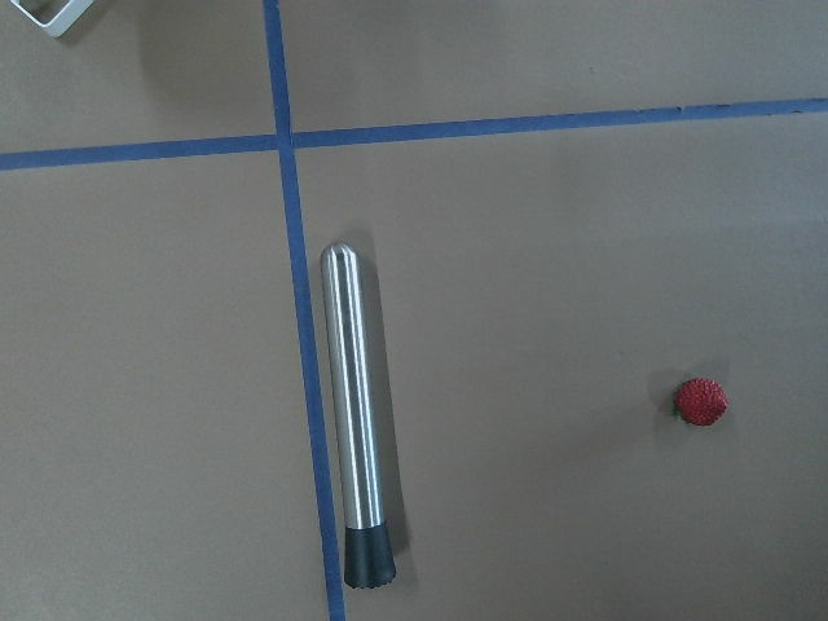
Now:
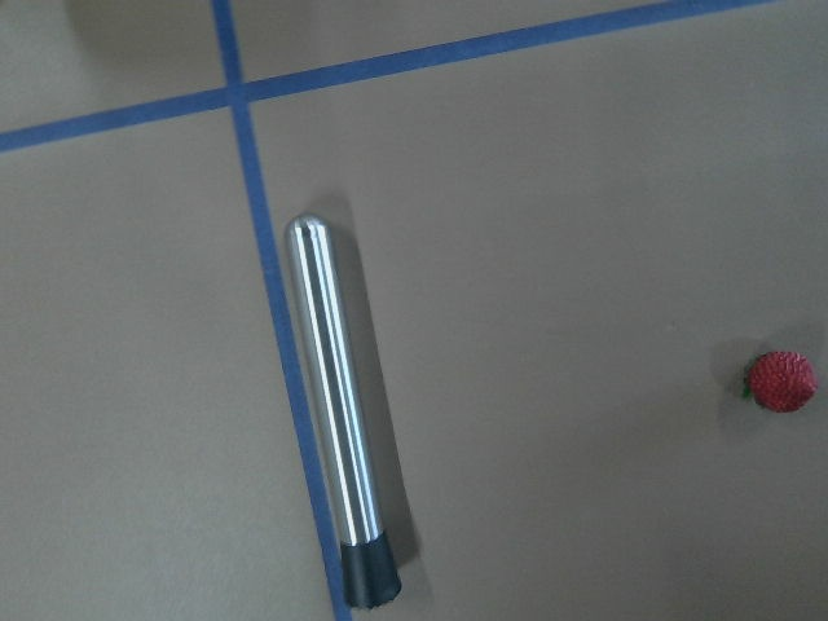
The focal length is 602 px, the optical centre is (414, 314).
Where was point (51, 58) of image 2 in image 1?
[121, 92]
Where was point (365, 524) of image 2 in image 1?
[370, 512]
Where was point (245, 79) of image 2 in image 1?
[292, 130]
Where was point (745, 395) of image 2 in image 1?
[674, 413]
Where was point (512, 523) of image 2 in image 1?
[490, 517]
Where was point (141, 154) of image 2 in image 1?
[194, 181]
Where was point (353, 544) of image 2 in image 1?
[359, 528]
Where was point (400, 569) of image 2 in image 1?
[395, 557]
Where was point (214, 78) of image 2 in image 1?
[266, 125]
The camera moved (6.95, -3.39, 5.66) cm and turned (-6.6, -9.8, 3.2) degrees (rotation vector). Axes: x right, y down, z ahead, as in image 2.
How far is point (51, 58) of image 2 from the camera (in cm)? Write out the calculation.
Match in image 1: (121, 92)
Lens distortion: small
Corrected for the turn = (121, 92) rotated by (6.6, 9.8, -3.2) degrees = (216, 42)
Disparity in x = 216 - 51 = 165 px
Pixels from centre = 216 - 414 = -198 px
Depth = (focal length × move right - pixels from centre × move ahead) / disparity = (602 × 6.95 - (-198) × 5.66) / 165 = (4183.9 - (-1120.68)) / 165 = 5304.58 / 165 = 32.1 cm
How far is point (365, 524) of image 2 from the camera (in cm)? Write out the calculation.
Match in image 1: (370, 512)
Lens distortion: small
Corrected for the turn = (370, 512) rotated by (6.6, 9.8, -3.2) degrees = (482, 437)
Disparity in x = 482 - 365 = 117 px
Pixels from centre = 482 - 414 = 68 px
Depth = (focal length × move right - pixels from centre × move ahead) / disparity = (602 × 6.95 - 68 × 5.66) / 117 = (4183.9 - 384.88) / 117 = 3799.02 / 117 = 32.5 cm
